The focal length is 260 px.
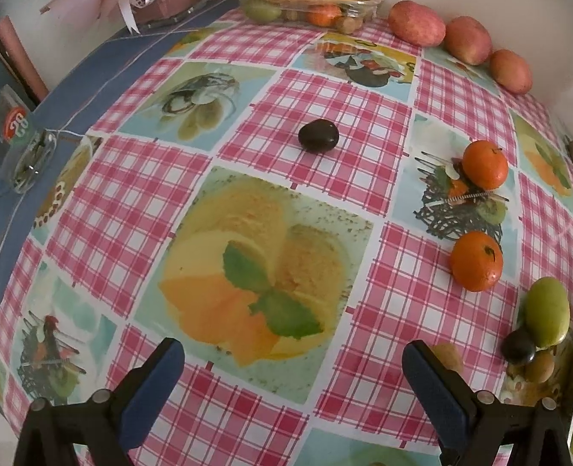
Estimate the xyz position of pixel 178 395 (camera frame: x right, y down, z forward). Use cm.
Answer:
(-6.3, 9.0, 11.9)

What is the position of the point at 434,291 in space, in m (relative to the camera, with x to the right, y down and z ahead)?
(0.092, 0.034, 0.141)

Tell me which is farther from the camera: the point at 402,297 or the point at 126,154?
the point at 126,154

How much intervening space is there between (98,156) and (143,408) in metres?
0.222

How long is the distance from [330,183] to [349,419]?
14.4cm

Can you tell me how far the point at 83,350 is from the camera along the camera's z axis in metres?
0.127

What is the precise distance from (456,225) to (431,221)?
0.070 feet

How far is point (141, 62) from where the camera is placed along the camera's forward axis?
0.257m

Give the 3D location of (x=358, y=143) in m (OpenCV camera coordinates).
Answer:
(0.053, -0.068, 0.184)

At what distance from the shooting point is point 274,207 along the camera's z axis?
0.534 ft

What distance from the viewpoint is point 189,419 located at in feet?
0.371

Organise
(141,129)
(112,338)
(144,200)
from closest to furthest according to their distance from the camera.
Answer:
(112,338) → (144,200) → (141,129)

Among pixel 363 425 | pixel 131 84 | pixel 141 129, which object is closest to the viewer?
pixel 363 425

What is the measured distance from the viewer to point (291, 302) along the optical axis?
0.141 m

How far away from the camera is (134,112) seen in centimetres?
21.0

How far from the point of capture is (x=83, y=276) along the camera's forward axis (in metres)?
0.148

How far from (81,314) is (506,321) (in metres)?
0.302

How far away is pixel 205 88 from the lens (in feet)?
0.708

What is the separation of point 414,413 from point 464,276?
8.6 cm

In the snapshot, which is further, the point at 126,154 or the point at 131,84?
the point at 131,84

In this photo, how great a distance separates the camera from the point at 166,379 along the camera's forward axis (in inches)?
3.15

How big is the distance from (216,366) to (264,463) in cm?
6.3

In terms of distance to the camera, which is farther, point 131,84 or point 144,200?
point 131,84
